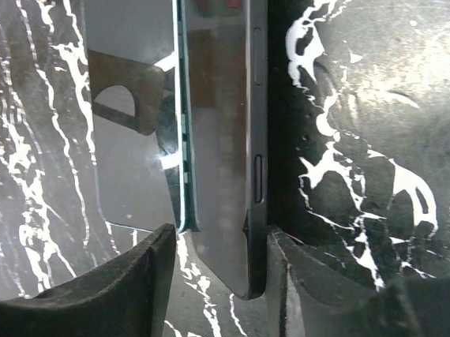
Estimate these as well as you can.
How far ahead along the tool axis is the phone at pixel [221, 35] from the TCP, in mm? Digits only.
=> 57
